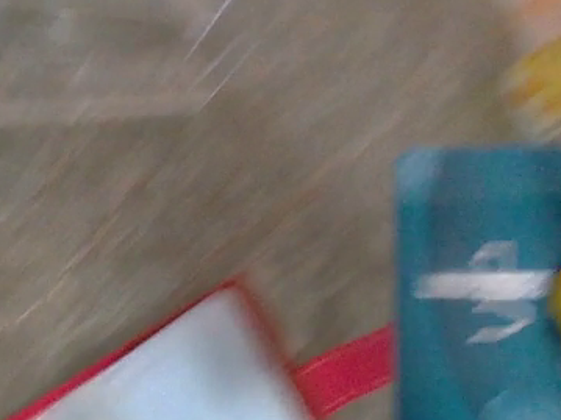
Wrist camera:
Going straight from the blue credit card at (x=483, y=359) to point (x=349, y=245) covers 14.8cm.
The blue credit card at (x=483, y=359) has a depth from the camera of 13.6cm.
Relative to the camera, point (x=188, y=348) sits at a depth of 18.9cm.
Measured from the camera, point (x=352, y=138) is 32.0cm away.
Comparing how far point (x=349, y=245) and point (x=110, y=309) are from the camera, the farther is point (x=349, y=245).
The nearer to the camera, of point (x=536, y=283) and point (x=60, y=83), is point (x=536, y=283).
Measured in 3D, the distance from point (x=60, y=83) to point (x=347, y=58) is 19.0cm.
